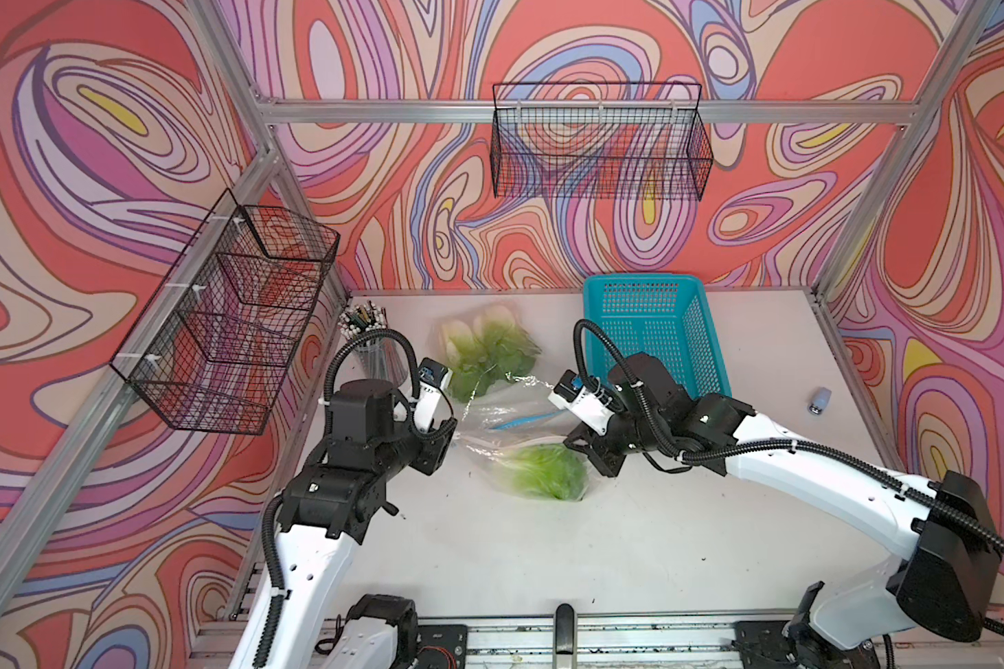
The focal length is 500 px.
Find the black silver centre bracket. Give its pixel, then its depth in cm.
(564, 645), 71.5 cm
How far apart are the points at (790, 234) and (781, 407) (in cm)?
41.1
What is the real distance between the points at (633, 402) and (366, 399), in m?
0.30
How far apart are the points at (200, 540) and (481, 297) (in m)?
0.73
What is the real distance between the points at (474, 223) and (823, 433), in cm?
84.6
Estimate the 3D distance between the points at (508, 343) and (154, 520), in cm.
60.4
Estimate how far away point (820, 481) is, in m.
0.48
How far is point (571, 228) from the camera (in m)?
1.14
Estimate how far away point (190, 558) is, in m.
0.76
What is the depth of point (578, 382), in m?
0.66
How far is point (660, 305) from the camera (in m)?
1.16
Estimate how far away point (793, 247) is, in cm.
117.7
